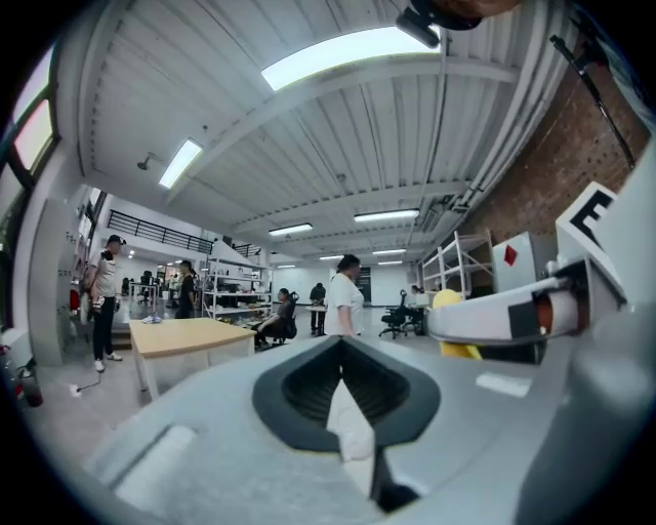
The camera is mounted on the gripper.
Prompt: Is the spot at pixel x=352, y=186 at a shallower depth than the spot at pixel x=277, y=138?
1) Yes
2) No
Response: 2) No

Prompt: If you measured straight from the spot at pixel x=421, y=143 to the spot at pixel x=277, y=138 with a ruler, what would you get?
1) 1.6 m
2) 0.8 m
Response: 1) 1.6 m

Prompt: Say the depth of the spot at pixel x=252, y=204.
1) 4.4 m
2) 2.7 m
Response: 2) 2.7 m

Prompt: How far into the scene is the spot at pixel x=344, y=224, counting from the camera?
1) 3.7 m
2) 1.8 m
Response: 1) 3.7 m

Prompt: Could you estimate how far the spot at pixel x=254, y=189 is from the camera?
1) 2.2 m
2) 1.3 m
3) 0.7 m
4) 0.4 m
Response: 1) 2.2 m

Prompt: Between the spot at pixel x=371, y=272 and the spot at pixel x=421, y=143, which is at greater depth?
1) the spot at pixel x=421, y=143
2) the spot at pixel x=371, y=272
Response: 2) the spot at pixel x=371, y=272

